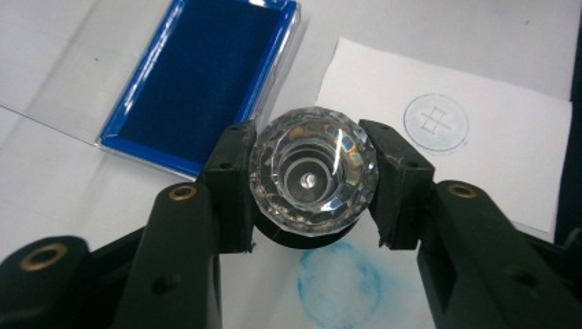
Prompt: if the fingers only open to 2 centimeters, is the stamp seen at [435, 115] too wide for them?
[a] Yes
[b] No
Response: a

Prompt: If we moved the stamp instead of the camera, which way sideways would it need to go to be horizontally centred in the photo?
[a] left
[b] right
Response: a

